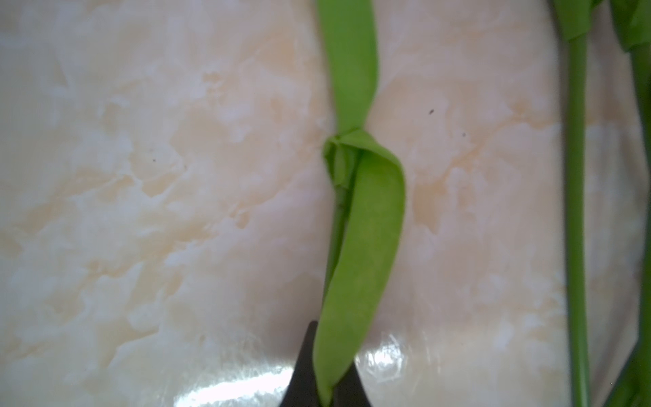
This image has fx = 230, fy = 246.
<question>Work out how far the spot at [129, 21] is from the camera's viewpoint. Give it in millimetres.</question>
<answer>88 mm</answer>
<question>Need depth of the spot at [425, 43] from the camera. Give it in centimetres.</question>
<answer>9.2 cm</answer>
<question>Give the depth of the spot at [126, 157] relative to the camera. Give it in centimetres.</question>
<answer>9.1 cm</answer>
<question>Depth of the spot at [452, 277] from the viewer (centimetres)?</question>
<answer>9.9 cm</answer>
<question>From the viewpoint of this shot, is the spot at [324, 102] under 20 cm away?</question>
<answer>Yep</answer>
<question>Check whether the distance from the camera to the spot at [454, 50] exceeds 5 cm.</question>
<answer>Yep</answer>
